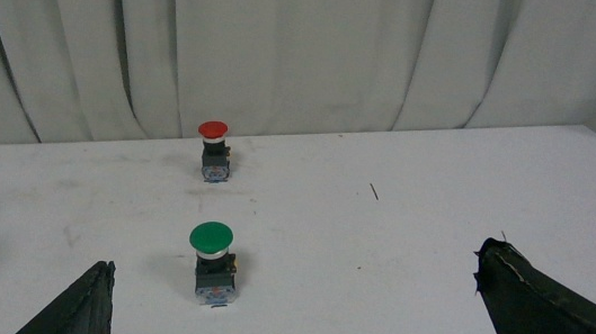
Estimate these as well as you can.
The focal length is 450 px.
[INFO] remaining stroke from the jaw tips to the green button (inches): 9.1
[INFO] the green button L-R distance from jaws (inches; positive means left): +1.4
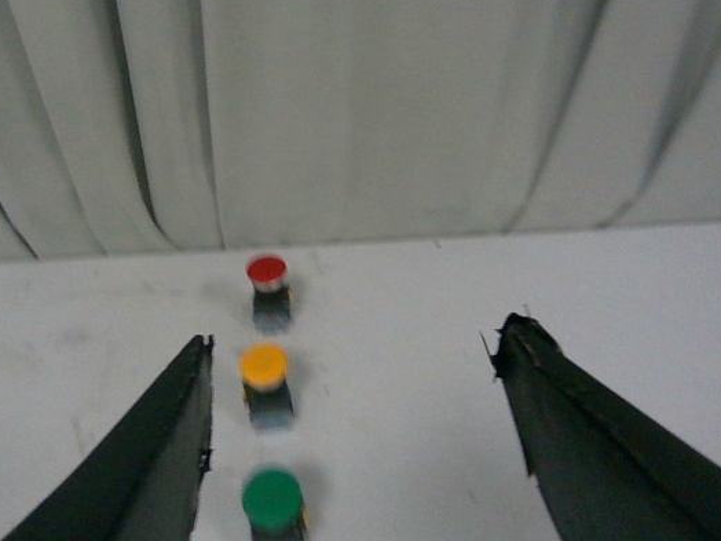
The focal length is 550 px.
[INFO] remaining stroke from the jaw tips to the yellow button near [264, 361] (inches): 9.3
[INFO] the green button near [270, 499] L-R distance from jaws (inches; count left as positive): +0.8
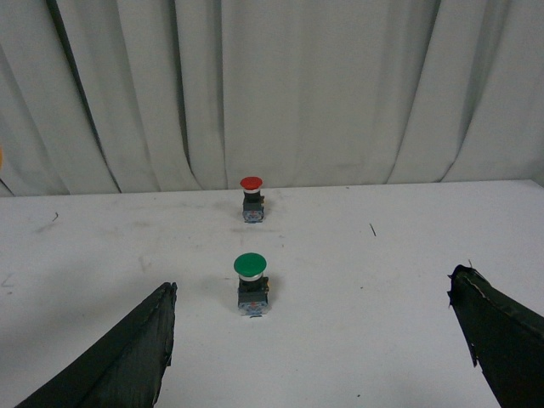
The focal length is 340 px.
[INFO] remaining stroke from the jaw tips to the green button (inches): 9.1
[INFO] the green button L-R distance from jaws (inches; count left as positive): +1.4
